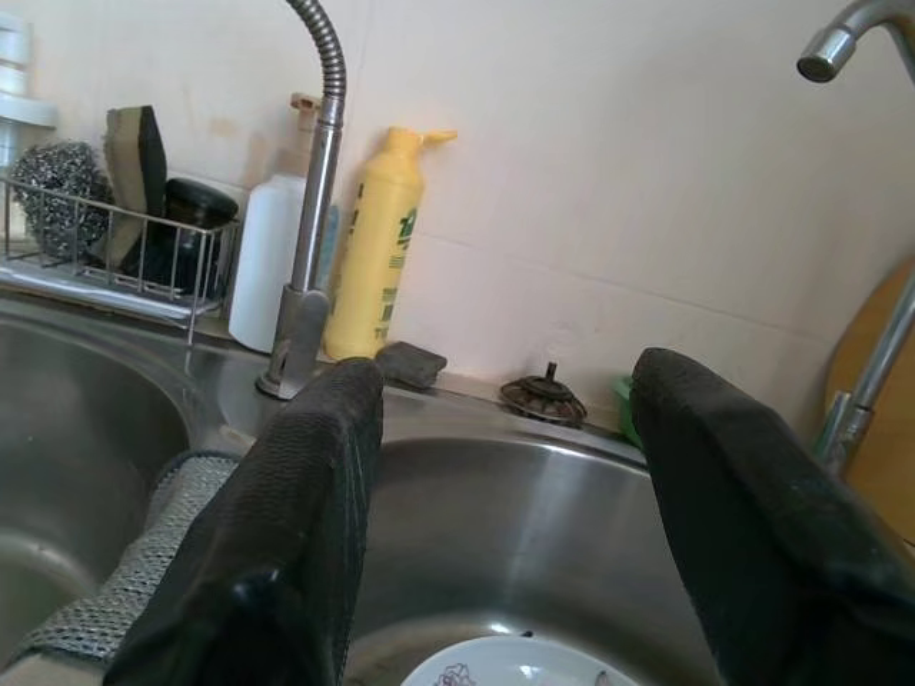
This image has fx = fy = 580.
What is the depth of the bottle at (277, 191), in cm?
43.2
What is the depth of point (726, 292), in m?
0.535
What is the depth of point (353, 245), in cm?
45.1
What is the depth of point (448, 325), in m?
0.520
